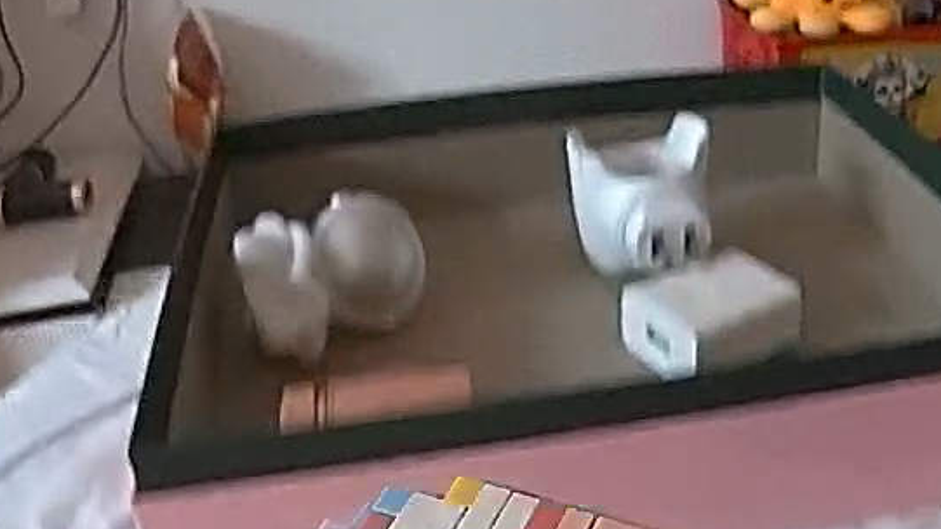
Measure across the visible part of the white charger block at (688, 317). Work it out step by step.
Physical size: about 6.3 cm
Edges: (621, 334), (800, 291)
Apparent size = sqrt((800 - 621)^2 + (334 - 291)^2) = 184 px
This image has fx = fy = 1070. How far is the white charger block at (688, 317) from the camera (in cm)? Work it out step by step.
Depth = focal length * physical size / apparent size = 1070 * 6.3 / 184 = 36.6 cm
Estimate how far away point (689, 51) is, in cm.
142.0
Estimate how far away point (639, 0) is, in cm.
137.1
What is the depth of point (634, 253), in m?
0.38
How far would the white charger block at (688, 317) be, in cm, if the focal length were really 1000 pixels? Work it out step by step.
Depth = focal length * physical size / apparent size = 1000 * 6.3 / 184 = 34.2 cm
